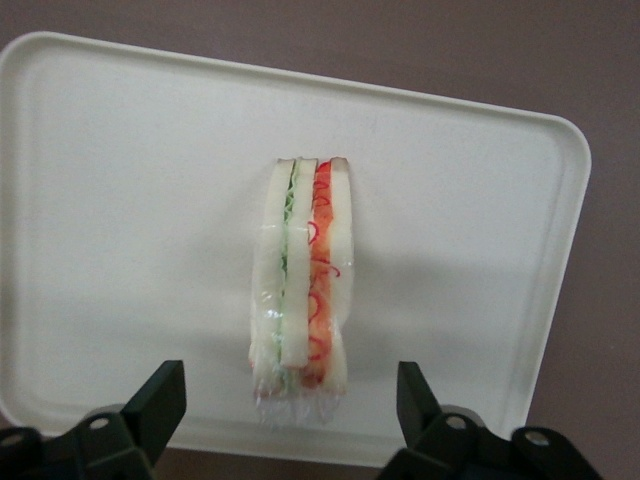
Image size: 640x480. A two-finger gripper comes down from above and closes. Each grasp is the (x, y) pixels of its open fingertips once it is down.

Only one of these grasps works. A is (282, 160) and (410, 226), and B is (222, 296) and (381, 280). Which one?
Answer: B

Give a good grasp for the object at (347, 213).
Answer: [[234, 275], [369, 282]]

